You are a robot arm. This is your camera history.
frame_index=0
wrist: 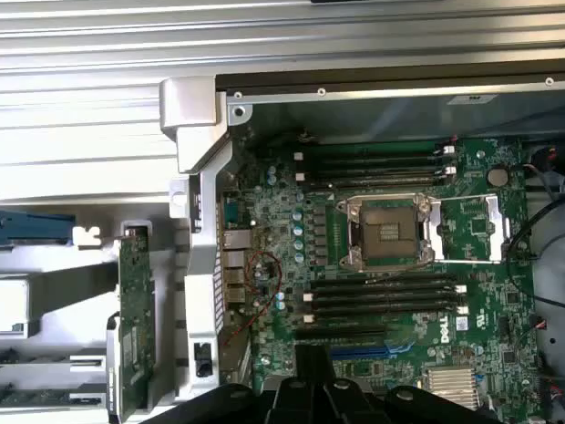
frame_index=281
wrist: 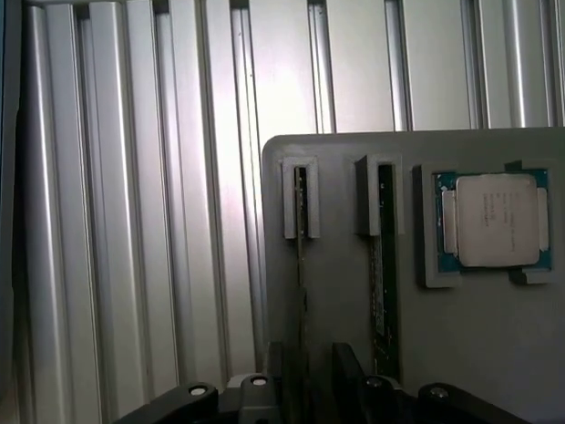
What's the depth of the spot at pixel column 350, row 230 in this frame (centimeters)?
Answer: 17 cm.
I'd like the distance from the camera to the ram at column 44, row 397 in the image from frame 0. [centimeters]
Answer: 35 cm.
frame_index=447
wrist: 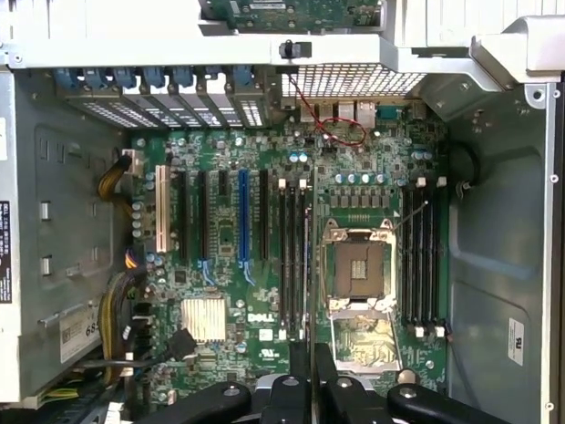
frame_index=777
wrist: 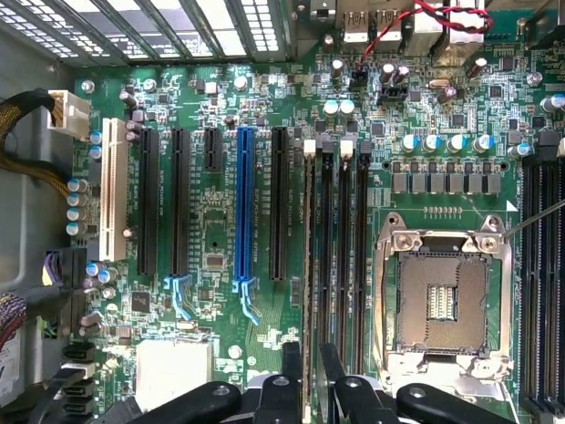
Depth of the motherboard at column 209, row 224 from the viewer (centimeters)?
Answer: 22 cm.
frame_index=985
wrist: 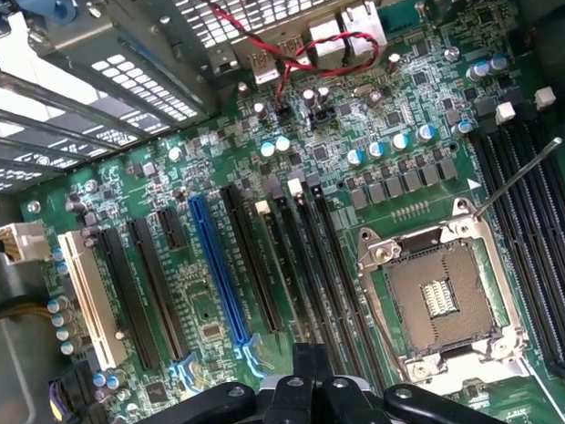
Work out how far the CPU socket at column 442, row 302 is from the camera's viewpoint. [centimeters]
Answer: 21 cm.
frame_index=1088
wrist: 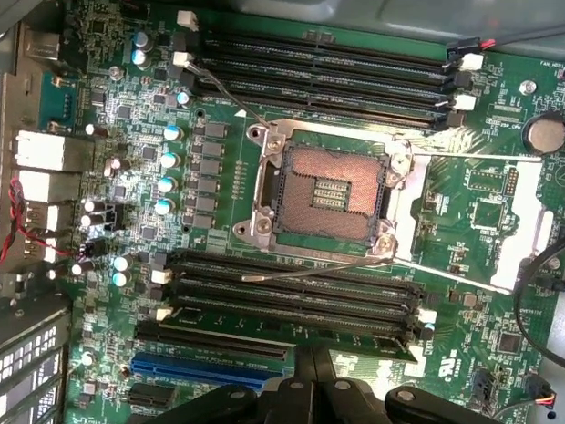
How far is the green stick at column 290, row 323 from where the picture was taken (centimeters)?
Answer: 21 cm.
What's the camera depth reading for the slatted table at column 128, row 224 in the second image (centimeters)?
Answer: 18 cm.
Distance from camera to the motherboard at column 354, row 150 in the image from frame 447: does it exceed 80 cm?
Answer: No.
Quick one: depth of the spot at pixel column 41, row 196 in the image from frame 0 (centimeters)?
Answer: 38 cm.
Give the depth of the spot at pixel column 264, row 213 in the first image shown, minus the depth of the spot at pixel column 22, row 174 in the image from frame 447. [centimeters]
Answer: 14 cm.
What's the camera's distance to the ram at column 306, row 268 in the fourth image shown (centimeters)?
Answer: 21 cm.
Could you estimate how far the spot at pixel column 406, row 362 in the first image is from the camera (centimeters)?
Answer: 35 cm.
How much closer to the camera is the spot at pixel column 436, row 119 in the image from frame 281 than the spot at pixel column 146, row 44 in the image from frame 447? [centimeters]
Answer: 3 cm.
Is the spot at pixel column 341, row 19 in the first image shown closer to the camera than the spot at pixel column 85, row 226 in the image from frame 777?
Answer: No.
